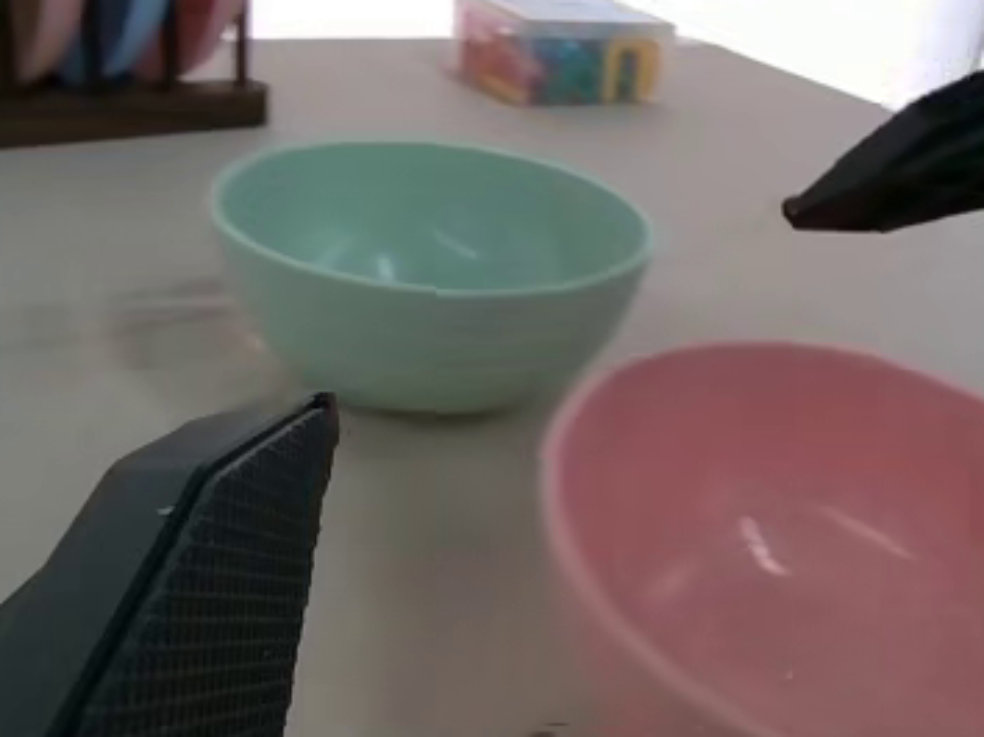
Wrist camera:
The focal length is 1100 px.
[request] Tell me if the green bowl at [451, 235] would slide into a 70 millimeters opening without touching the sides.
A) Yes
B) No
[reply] B)
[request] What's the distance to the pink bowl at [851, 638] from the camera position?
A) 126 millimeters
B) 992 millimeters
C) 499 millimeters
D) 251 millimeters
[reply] D)
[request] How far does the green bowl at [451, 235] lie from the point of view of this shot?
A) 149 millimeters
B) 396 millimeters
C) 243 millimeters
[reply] B)
